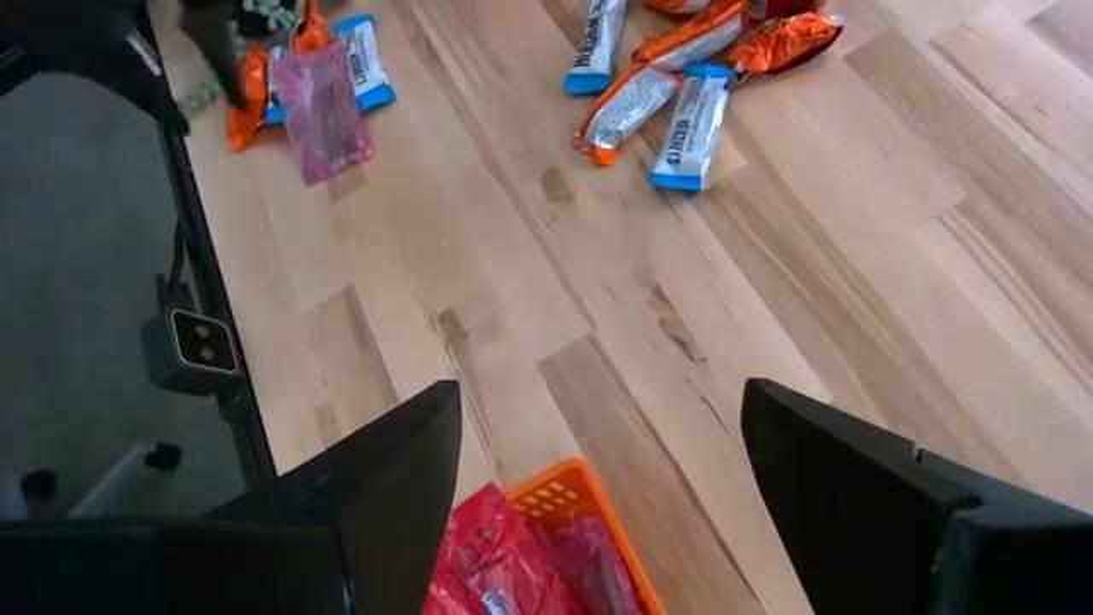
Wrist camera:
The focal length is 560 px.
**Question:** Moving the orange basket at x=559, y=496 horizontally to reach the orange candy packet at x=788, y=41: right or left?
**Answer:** Right

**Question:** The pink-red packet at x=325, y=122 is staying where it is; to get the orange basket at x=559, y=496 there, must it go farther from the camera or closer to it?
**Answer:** Farther

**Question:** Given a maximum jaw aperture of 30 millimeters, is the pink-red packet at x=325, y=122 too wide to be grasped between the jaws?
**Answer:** Yes

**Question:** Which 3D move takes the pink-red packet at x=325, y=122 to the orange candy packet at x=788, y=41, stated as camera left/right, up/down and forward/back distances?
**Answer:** Right by 325 millimeters, up by 20 millimeters and back by 90 millimeters

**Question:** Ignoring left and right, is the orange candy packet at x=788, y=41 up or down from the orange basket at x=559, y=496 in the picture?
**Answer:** Up

